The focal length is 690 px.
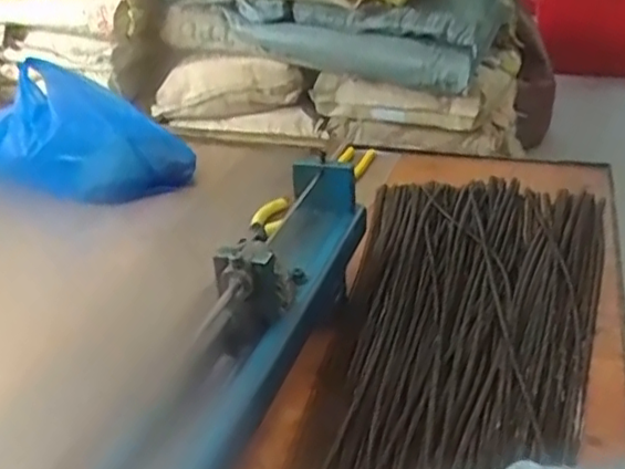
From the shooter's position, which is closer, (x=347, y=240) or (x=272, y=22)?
(x=347, y=240)

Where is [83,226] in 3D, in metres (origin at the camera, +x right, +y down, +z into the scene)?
(-0.336, -0.012, 1.008)

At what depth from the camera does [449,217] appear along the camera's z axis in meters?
0.90

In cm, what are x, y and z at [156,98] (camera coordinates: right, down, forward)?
(-41.9, -36.4, 184.4)

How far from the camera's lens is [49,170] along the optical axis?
3.263 feet

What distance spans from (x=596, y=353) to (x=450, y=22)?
40.24 inches

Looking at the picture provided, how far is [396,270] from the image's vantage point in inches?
32.14

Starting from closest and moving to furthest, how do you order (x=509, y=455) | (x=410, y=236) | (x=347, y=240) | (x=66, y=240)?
(x=509, y=455) < (x=347, y=240) < (x=410, y=236) < (x=66, y=240)

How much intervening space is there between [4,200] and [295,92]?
89.9cm

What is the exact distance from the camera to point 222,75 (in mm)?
1769

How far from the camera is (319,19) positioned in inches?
64.16

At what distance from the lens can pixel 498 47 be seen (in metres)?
1.79

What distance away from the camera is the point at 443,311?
2.440 ft

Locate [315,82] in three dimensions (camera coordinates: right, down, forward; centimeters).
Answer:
(0.8, -39.1, 177.2)

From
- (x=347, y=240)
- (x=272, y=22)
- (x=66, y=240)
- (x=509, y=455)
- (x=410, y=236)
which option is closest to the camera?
(x=509, y=455)

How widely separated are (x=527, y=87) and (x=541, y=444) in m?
2.35

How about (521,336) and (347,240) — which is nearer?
(521,336)

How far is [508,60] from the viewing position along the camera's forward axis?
1.88 metres

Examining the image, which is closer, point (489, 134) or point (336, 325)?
point (336, 325)

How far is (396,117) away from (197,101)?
20.38 inches

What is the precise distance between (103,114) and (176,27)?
32.50 inches

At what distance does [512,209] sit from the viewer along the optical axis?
933 millimetres

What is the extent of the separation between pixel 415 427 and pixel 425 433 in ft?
0.05
